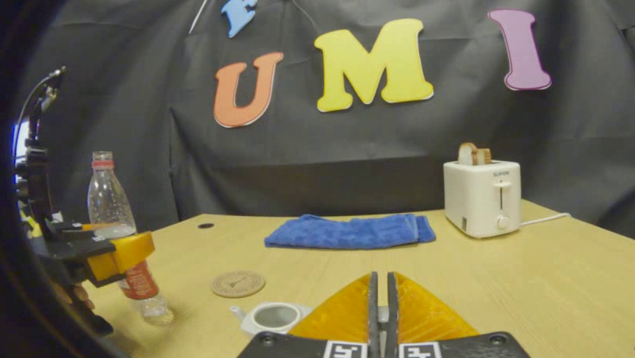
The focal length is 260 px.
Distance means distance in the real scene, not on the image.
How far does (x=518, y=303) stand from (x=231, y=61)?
45.97 inches

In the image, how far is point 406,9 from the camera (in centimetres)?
64.1

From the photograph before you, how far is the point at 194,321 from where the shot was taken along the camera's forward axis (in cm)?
26.6

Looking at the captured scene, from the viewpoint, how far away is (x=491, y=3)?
500 millimetres

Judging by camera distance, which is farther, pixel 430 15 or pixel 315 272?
pixel 430 15

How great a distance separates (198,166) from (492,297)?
1082mm

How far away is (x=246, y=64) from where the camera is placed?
2.919 feet

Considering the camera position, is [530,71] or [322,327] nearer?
[322,327]

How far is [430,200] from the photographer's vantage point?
70.6 centimetres

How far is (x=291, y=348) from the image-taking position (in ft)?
0.23

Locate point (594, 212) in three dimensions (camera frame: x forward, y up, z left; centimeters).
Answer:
(43.3, -11.8, -80.7)

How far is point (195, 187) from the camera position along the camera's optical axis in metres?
1.02

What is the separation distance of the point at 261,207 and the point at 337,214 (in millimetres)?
289

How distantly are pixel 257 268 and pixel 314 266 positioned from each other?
11.1 centimetres

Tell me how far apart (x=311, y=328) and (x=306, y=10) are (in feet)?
3.46

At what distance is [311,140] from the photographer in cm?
81.2

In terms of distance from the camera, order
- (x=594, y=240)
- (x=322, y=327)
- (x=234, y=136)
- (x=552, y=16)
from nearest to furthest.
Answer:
(x=322, y=327)
(x=594, y=240)
(x=552, y=16)
(x=234, y=136)

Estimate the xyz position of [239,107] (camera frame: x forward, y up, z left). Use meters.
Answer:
(0.901, 0.292, 0.297)

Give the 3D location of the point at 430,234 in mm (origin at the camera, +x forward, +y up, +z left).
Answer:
(490, -132, -230)

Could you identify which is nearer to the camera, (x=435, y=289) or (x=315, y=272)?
(x=435, y=289)

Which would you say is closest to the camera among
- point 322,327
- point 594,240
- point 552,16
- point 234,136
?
point 322,327

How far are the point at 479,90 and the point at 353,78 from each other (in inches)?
14.87

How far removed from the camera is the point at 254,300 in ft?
1.09
